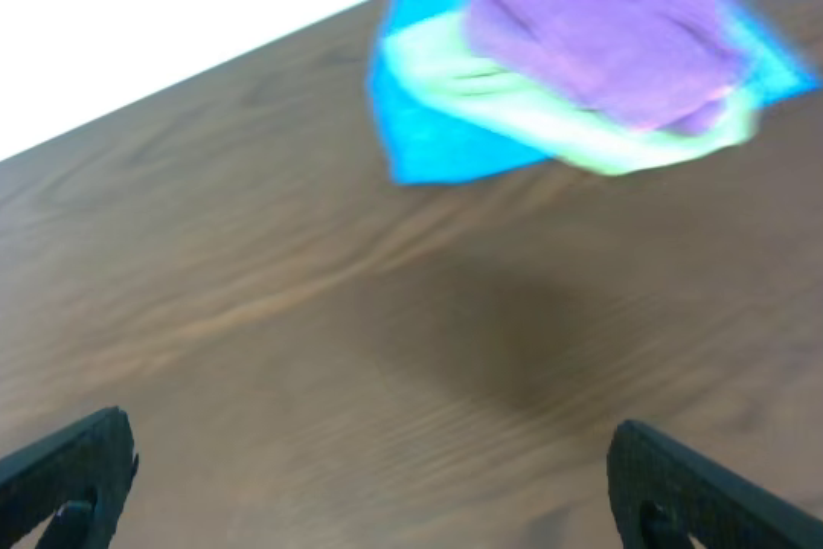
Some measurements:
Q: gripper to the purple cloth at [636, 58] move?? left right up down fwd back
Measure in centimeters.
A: 18.8 cm to the right, 6.5 cm up and 31.0 cm forward
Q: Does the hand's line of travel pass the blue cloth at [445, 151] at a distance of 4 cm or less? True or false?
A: false
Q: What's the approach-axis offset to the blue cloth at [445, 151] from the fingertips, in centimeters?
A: 32.6 cm
